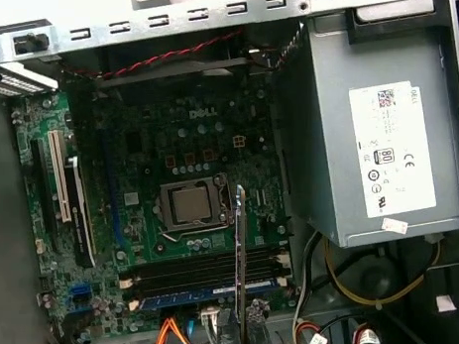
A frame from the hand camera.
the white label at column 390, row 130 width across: 4.2 centimetres
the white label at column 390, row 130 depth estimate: 23.5 centimetres
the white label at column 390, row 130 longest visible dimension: 7.7 centimetres
